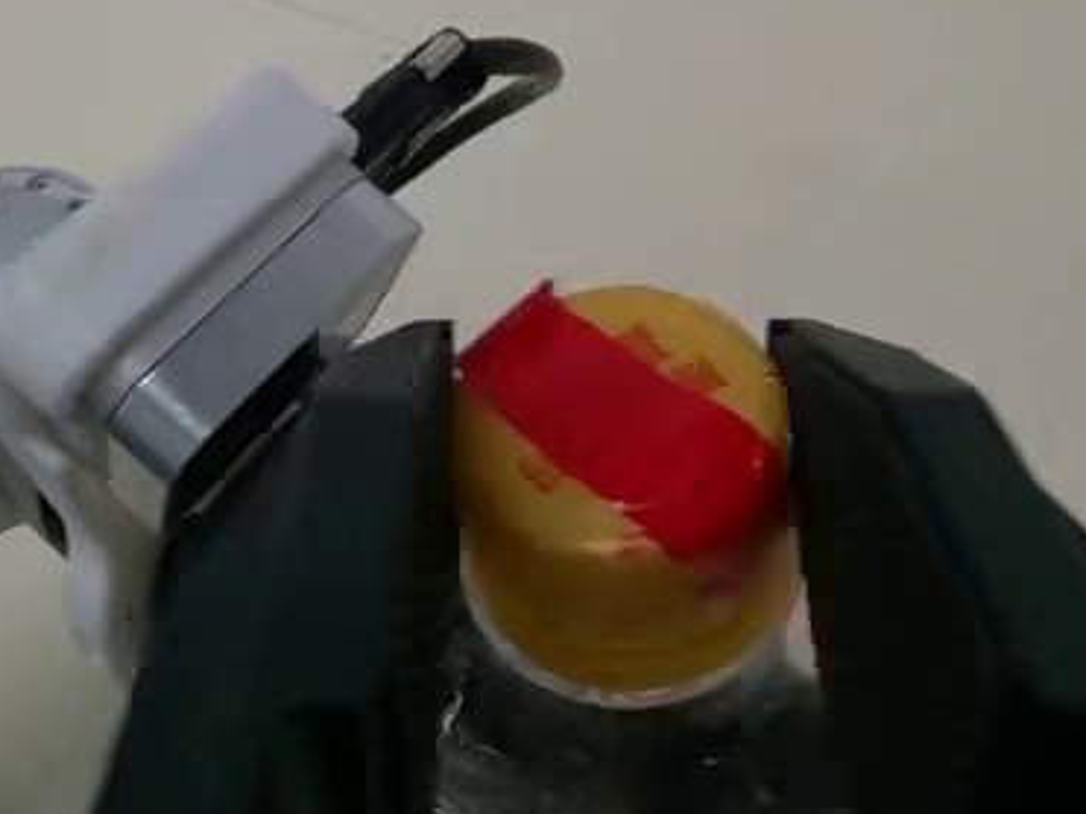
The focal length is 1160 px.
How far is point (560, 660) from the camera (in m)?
0.095
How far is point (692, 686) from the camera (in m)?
0.097
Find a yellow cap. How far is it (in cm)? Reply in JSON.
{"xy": [613, 610], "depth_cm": 9.0}
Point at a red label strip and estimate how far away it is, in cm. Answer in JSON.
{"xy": [660, 449], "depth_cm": 9.1}
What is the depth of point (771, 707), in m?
0.104
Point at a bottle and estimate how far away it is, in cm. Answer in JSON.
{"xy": [639, 774], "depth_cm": 10.3}
